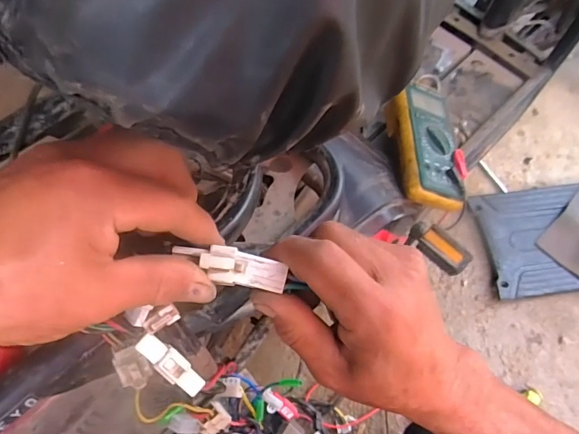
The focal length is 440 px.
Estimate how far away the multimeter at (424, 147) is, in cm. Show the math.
Opposite edges: (411, 84), (444, 211)
True size ≈ 17.7 cm
Size in pixels = sqrt((444 - 411)^2 + (211 - 84)^2) = 131 px
Distance = focal length * true size / size in pixels = 440 * 17.7 / 131 = 59.5 cm
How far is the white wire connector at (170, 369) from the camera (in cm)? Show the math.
Opposite edges: (142, 337), (200, 392)
True size ≈ 4.1 cm
Size in pixels = sqrt((200 - 142)^2 + (392 - 337)^2) = 80 px
Distance = focal length * true size / size in pixels = 440 * 4.1 / 80 = 22.5 cm
